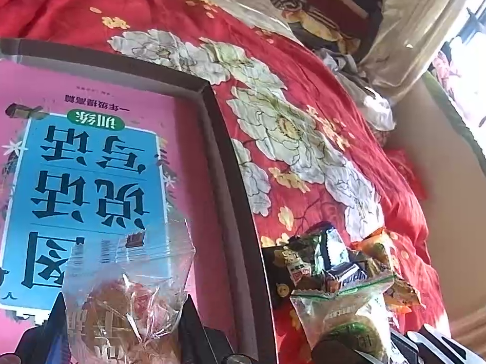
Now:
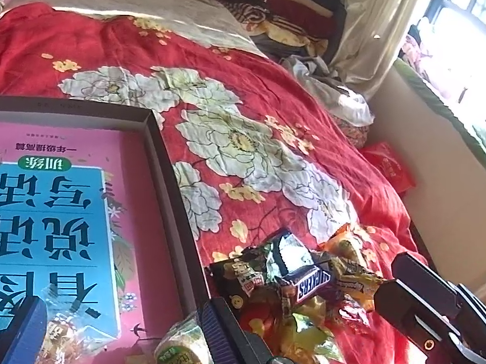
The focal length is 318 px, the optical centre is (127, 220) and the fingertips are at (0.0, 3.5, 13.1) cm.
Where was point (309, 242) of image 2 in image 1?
[345, 239]
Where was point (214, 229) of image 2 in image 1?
[264, 213]
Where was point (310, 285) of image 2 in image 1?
[350, 283]
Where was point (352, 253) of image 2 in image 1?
[385, 256]
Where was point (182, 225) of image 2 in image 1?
[240, 204]
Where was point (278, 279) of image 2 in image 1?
[325, 272]
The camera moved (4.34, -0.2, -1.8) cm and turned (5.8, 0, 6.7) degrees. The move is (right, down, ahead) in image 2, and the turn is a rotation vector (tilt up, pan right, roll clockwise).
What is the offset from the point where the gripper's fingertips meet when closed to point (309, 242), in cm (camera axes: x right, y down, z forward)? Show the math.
In image 1: (345, 239)
Lens distortion: too large to triangulate
Estimated depth: about 30.6 cm
Right of the camera: about 19.9 cm
Down from the camera: about 2.4 cm
Offset = (right, down, depth) - fingertips = (19.9, 2.4, 30.6) - (0.0, 3.5, 13.1) = (19.9, -1.1, 17.5) cm
Between the fingers? no
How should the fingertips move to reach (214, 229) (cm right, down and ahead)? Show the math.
In image 1: (264, 213)
Lens distortion: too large to triangulate
Estimated depth: about 28.9 cm
Right of the camera: about 8.1 cm
Down from the camera: about 0.9 cm
Offset = (right, down, depth) - fingertips = (8.1, 0.9, 28.9) - (0.0, 3.5, 13.1) = (8.1, -2.6, 15.8) cm
Between the fingers? no
